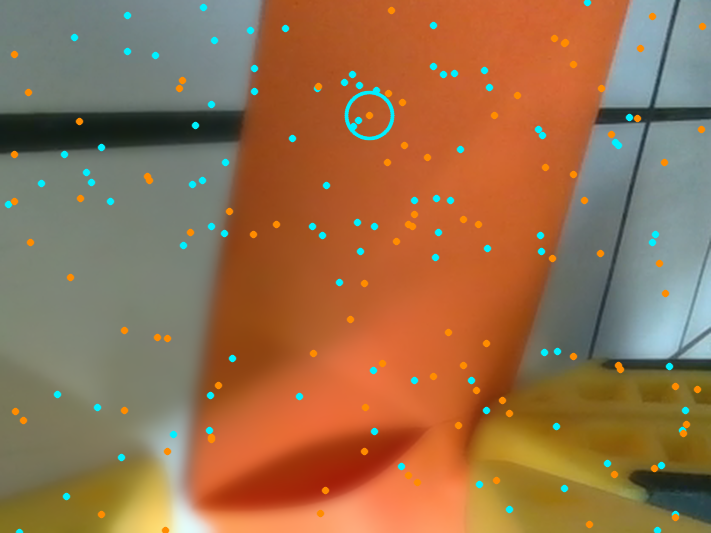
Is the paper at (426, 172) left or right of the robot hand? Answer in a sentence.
To reach the paper at (426, 172), the hand has to go right.

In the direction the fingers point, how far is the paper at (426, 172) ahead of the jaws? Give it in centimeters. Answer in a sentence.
Depth-wise, along the approach, the paper at (426, 172) lies in front of the fingers by 4.1 cm.

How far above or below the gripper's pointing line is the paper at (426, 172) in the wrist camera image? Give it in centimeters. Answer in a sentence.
Looking through the wrist camera, the vertical separation between the gripper's forward line and the paper at (426, 172) is 3.2 cm up.

